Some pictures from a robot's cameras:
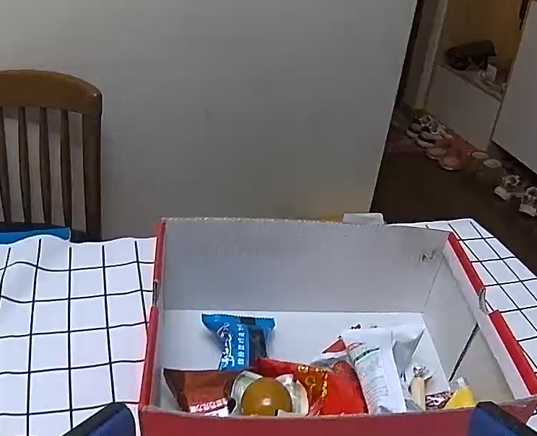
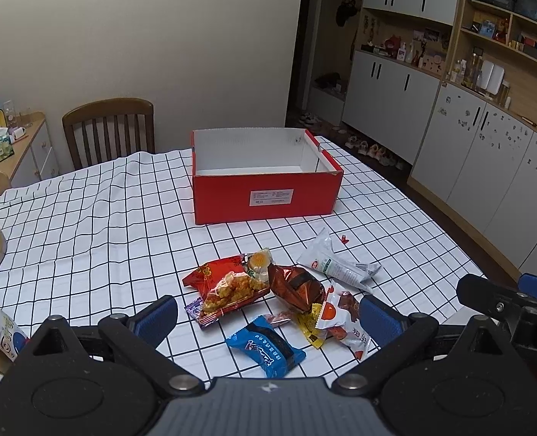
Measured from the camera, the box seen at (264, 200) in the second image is 0.52m away.
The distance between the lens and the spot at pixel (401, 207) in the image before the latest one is 2.30m.
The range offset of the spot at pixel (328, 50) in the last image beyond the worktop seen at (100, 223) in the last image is 2.37m.
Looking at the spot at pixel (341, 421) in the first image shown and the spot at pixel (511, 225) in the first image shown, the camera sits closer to the spot at pixel (341, 421) in the first image shown.
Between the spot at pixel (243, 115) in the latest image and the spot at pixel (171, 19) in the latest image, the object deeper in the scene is the spot at pixel (243, 115) in the latest image.
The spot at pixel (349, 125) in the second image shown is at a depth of 2.81m.
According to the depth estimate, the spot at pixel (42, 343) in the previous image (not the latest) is 0.46m from the camera.
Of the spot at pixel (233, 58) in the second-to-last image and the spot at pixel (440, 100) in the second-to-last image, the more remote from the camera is the spot at pixel (440, 100) in the second-to-last image.
